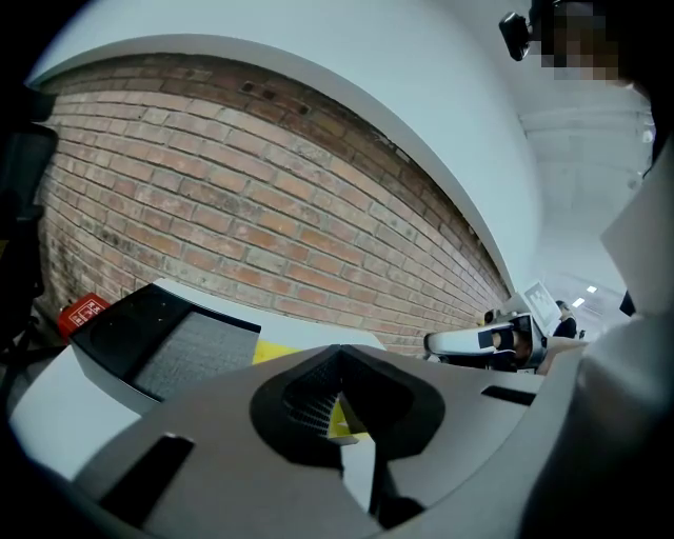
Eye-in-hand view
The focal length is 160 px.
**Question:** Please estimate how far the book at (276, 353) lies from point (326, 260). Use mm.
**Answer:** around 307 mm

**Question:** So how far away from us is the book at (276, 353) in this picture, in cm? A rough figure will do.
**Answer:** around 31 cm

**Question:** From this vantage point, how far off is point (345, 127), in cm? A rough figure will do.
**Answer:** around 41 cm

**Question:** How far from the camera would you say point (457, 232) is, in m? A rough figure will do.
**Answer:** around 0.71 m

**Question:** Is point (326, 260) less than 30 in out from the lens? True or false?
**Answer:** true

